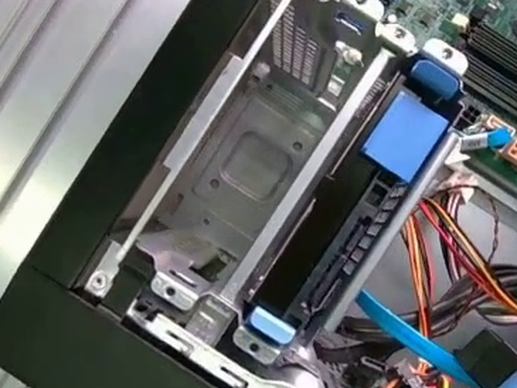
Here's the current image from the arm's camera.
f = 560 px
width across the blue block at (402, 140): 0.8in
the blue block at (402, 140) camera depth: 7.9in
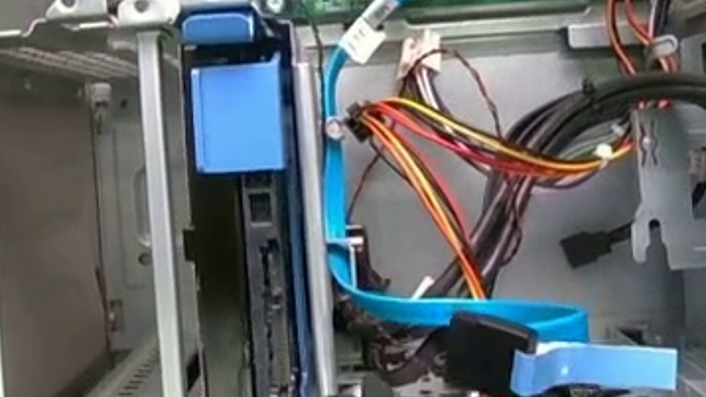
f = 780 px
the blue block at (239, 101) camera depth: 7.7in
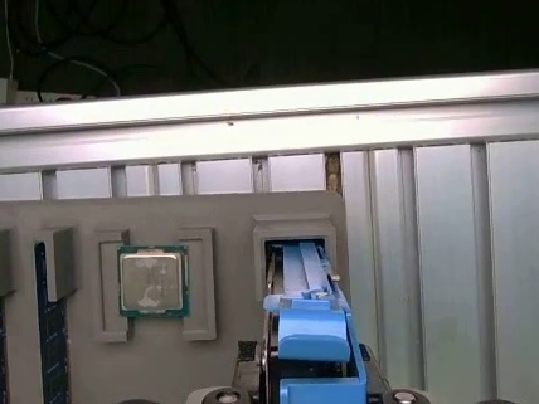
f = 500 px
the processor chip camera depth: 10.2in
